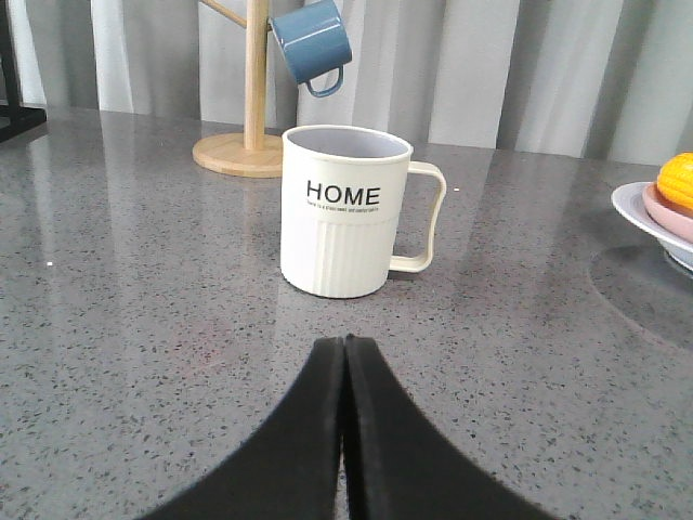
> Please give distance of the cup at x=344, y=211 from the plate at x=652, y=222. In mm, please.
roughly 282 millimeters
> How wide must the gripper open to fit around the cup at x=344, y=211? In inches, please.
roughly 4.1 inches
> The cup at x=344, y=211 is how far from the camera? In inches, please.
roughly 12.6 inches
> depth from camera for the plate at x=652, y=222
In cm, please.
roughly 44.3 centimeters
